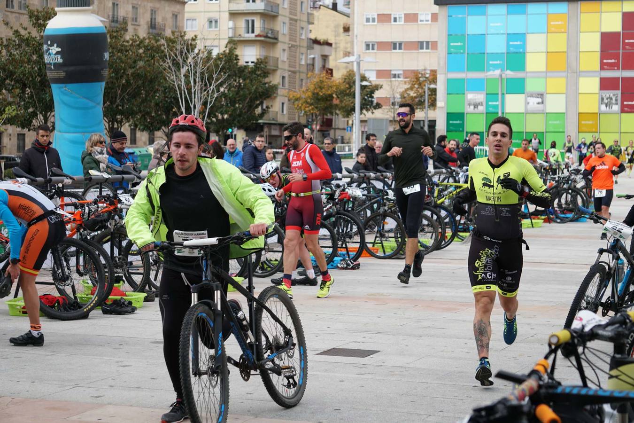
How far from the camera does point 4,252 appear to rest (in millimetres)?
10188

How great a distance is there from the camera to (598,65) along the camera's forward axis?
65625 mm

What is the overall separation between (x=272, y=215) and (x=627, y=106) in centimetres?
6426

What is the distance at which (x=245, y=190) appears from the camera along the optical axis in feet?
19.4

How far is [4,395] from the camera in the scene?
22.0 ft

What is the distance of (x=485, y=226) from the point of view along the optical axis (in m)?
7.37

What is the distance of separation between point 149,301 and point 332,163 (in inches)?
329

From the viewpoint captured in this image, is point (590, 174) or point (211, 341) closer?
point (211, 341)

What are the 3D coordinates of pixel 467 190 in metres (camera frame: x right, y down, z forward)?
(1.17, -0.17, 7.77)

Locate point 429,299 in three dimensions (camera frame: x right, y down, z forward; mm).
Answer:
(1287, 998, 11383)

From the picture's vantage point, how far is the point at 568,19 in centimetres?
6538

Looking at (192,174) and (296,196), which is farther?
(296,196)

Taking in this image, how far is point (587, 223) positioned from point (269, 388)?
19.2 m

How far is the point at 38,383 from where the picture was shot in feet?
23.1

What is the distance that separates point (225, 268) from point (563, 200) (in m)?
19.5

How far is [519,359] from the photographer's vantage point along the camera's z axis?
780cm

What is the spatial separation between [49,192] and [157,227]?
6.59 metres

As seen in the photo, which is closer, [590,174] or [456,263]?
[456,263]

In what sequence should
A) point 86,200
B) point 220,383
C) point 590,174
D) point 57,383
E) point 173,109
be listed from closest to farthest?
point 220,383 → point 57,383 → point 86,200 → point 590,174 → point 173,109

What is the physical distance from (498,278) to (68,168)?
778 inches

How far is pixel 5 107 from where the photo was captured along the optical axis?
148 ft

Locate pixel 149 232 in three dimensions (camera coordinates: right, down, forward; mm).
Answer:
(-963, 123, 5746)

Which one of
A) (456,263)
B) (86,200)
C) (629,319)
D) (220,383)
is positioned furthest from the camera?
(456,263)
